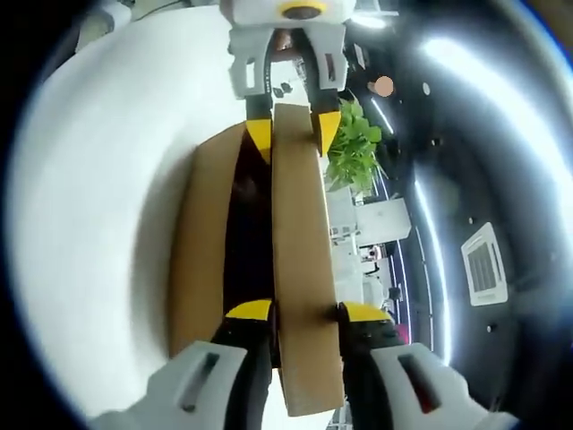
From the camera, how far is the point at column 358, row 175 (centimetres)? 64.5
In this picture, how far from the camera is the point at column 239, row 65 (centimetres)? 10.8
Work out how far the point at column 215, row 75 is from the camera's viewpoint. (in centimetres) 27.7
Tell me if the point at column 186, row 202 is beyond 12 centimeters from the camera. Yes
